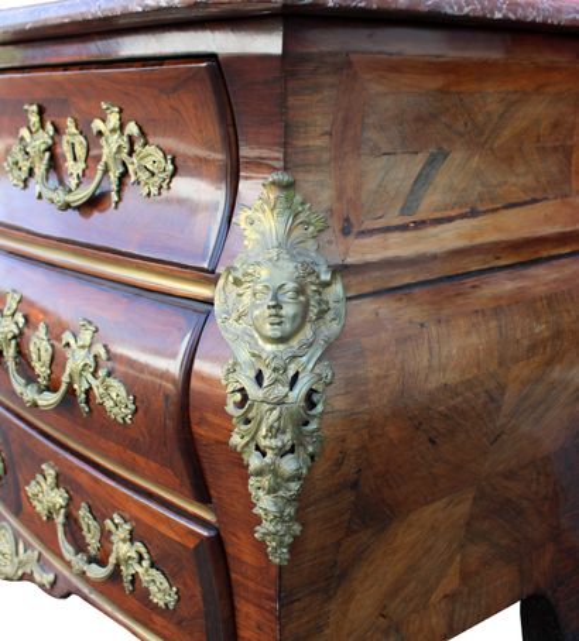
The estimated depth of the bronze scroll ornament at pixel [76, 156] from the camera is 1.37 meters.
